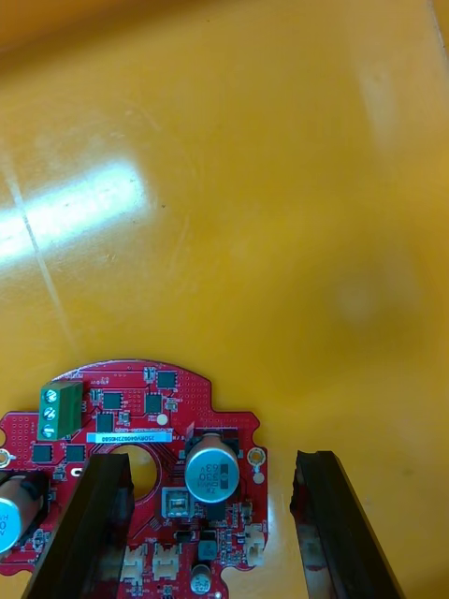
The silver-topped capacitor at pixel <210, 468> is approximately 0.6 inches in width.
The silver-topped capacitor at pixel <210, 468> appears at a camera distance of 4.2 inches.
Seen from the camera, the green terminal block at pixel <61, 410> lies at a depth of 4.3 inches.
